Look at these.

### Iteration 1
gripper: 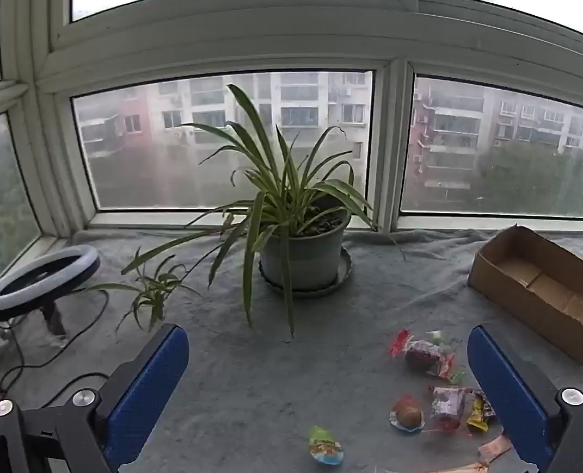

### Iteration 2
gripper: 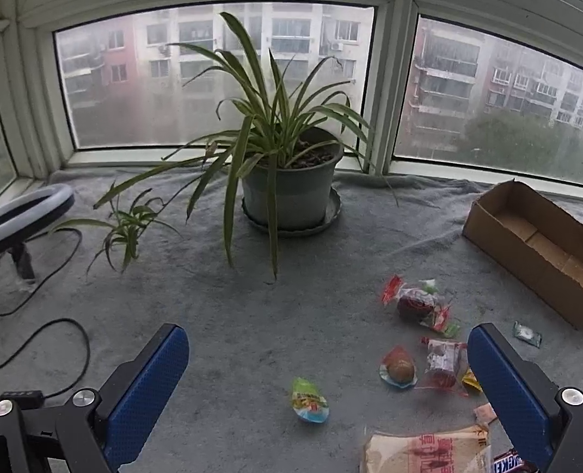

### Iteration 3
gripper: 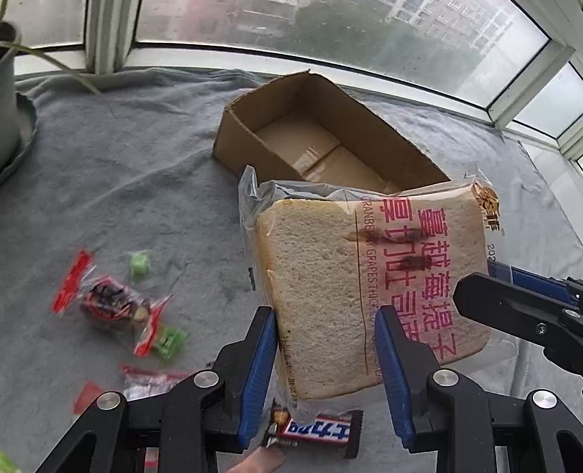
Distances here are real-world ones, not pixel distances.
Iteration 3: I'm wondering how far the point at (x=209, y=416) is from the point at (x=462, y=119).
78.7 cm

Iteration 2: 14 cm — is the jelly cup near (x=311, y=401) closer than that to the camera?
No

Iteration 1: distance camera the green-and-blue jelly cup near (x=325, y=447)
28.4 cm

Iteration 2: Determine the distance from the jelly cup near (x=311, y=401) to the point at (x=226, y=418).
8.2 cm

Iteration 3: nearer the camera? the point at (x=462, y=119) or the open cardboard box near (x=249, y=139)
The open cardboard box near (x=249, y=139)

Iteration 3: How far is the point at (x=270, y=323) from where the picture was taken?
10.6 cm

